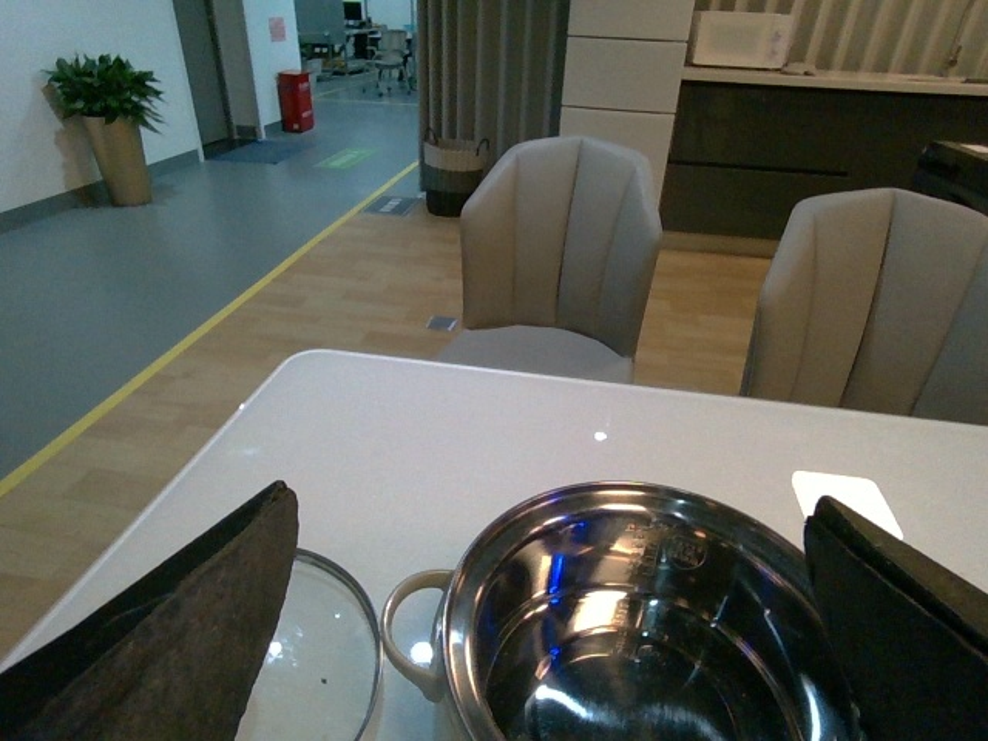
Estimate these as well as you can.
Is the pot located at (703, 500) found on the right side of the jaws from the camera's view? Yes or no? Yes
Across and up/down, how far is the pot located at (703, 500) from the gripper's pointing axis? Right 5.1 in and down 8.0 in.
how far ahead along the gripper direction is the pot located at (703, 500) About 9.2 in.
